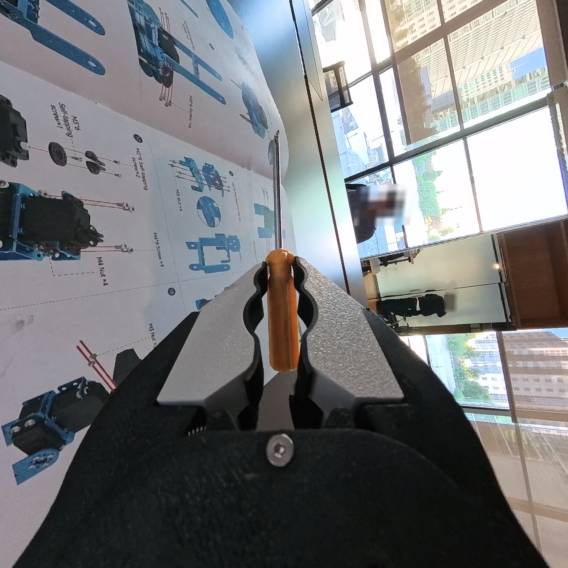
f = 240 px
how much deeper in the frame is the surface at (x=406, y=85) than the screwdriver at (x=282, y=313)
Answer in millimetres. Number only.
2875
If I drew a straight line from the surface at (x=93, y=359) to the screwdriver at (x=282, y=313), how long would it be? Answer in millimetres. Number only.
93
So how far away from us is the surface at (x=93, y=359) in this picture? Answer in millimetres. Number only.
112
